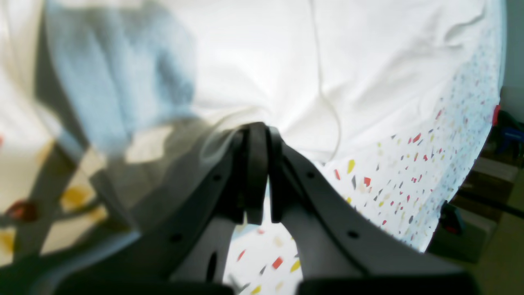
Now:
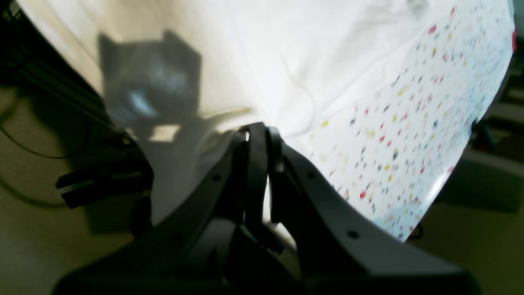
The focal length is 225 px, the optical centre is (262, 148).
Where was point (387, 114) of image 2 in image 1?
hidden
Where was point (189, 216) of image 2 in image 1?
on the gripper
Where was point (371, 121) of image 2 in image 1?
hidden
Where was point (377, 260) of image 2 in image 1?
on the gripper
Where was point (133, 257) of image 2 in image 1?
on the gripper
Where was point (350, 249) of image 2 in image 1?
on the gripper
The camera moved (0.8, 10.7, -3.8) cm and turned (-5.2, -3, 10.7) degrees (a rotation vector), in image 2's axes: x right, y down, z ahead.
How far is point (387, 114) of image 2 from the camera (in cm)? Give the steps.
Match in image 1: hidden, so can't triangulate
Estimated depth ≈ 28.7 cm
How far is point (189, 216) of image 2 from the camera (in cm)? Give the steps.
Match in image 1: it moves with the camera, so can't triangulate
Estimated depth ≈ 6.5 cm
